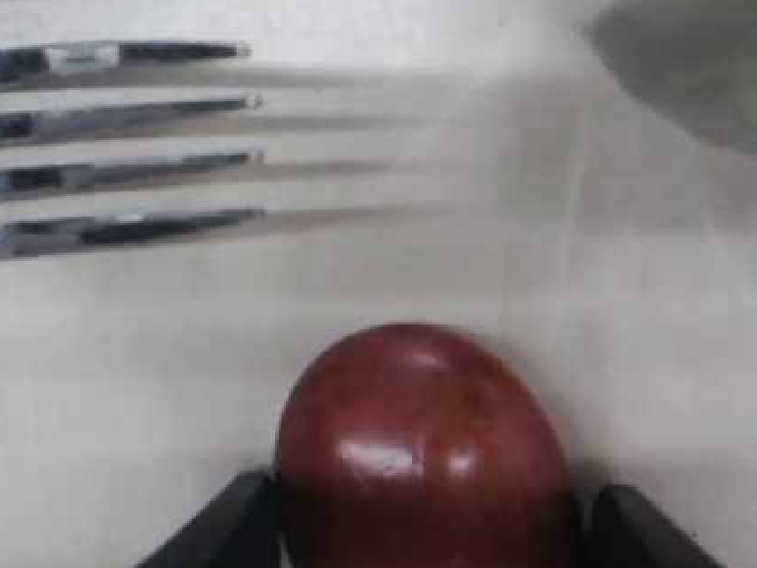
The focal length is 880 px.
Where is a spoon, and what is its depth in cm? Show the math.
Location: (434, 529)
Endpoints: (292, 556), (579, 556)
Size in pixels = 579 - 292 = 287 px
True size ≈ 3.8 cm
Distance = focal length × true size / size in pixels = 880 × 3.8 / 287 = 11.7 cm
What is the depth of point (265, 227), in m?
0.11
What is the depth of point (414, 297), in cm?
11.4
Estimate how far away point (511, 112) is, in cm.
10.8
